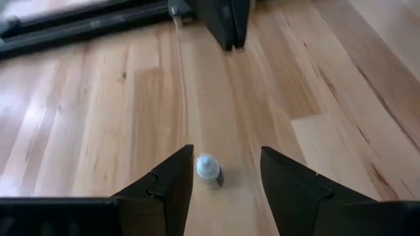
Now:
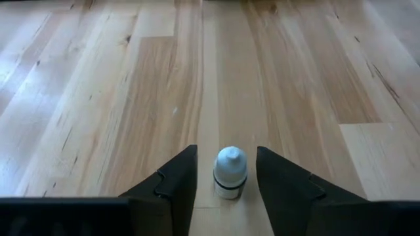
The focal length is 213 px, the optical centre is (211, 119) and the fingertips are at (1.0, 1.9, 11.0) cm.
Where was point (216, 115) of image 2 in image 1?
[199, 129]
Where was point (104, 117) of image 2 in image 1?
[118, 144]
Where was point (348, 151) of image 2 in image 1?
[297, 140]
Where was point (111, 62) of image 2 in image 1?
[115, 98]
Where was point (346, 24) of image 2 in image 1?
[296, 31]
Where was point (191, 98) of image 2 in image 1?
[180, 118]
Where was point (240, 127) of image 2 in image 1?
[218, 135]
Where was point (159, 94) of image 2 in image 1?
[155, 119]
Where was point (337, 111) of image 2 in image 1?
[289, 110]
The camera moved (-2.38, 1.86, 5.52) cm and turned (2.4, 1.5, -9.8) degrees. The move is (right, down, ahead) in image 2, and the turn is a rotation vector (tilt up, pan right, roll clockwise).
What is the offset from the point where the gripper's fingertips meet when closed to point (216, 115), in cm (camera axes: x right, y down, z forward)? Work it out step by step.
Match in image 1: (199, 129)
Lens distortion: small
Corrected for the turn = (199, 129) rotated by (-2.4, -1.5, 9.8) degrees = (191, 135)
Shift in x = 191 − 216 = -25 px
Pixels from centre = 191 − 211 = -20 px
Depth = (focal length × move right − pixels from centre × move ahead) ÷ shift = (213 × (-2.38) − (-20) × 5.52) ÷ (-25) = (-506.94 − (-110.4)) ÷ (-25) = -396.54 ÷ (-25) = 15.9 cm
Right of the camera = (x − centre x) × depth ÷ focal length = (216 − 211) × 15.9 ÷ 213 = 0.4 cm
Down from the camera = (y − centre y) × depth ÷ focal length = (115 − 119) × 15.9 ÷ 213 = -0.3 cm
From the fingertips = (right, down, depth) − fingertips = (0.4, -0.3, 15.9) − (1.0, 1.9, 11.0) = (-0.6, -2.2, 4.9) cm
Between the fingers? no
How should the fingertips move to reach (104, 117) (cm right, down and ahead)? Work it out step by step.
Match in image 1: (118, 144)
Lens distortion: small
Corrected for the turn = (118, 144) rotated by (-2.4, -1.5, 9.8) degrees = (107, 136)
Shift in y = 136 − 117 = 19 px
Pixels from centre = 136 − 119 = 17 px
Depth = (focal length × move down − pixels from centre × move ahead) ÷ shift = (213 × 1.86 − 17 × 5.52) ÷ 19 = (396.18 − 93.84) ÷ 19 = 302.34 ÷ 19 = 15.9 cm
Right of the camera = (x − centre x) × depth ÷ focal length = (104 − 211) × 15.9 ÷ 213 = -8.0 cm
Down from the camera = (y − centre y) × depth ÷ focal length = (117 − 119) × 15.9 ÷ 213 = -0.1 cm
From the fingertips = (right, down, depth) − fingertips = (-8.0, -0.1, 15.9) − (1.0, 1.9, 11.0) = (-9.0, -2.0, 4.9) cm
Between the fingers? no
